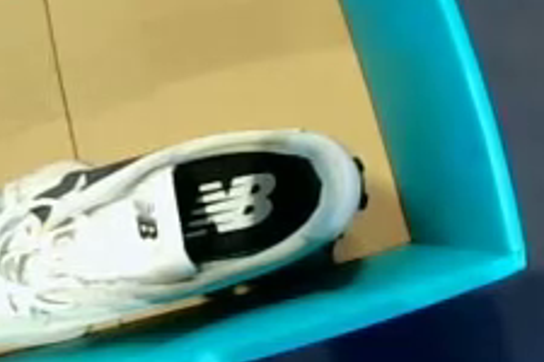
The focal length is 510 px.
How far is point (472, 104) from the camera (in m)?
0.215
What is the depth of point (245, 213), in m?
0.285
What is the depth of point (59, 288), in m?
0.241
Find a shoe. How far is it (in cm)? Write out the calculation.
Pixel: (76, 249)
Edges: (124, 162), (146, 307)
Apparent size = √((146 − 124)² + (307 − 162)²) = 147 px
Actual size ≈ 7.2 cm
Distance = focal length × actual size ÷ apparent size = 510 × 7.2 ÷ 147 = 25.0 cm
